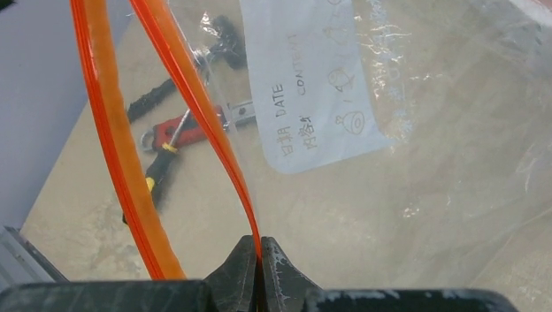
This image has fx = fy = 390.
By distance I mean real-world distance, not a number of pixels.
**Question:** So how far is the point at (271, 214) from the point at (218, 98)?
**Answer:** The actual distance between the point at (271, 214) and the point at (218, 98) is close to 15.1 centimeters.

**Question:** Check which of the point at (218, 98) and the point at (494, 272) is farther from the camera.
**Answer:** Between the point at (218, 98) and the point at (494, 272), the greater distance from the camera belongs to the point at (218, 98).

**Question:** What's the distance between the point at (527, 264) and the point at (422, 68)?
**Answer:** Between the point at (527, 264) and the point at (422, 68), the distance is 17.8 centimeters.

**Question:** please estimate depth for the point at (422, 68)
**Answer:** The point at (422, 68) sits 34.8 centimeters from the camera.

